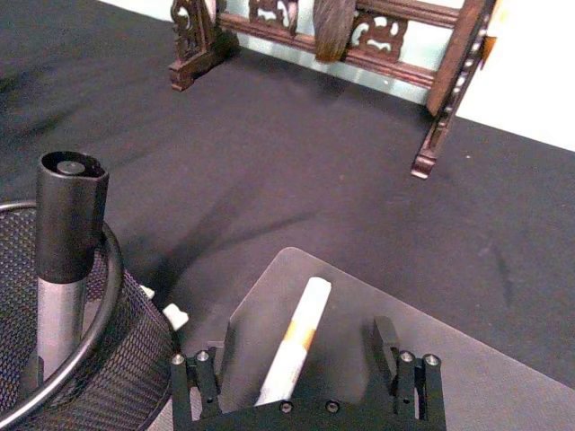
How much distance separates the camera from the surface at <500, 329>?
20.8 cm
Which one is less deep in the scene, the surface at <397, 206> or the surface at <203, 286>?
the surface at <203, 286>
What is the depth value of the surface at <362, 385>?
18.8 cm
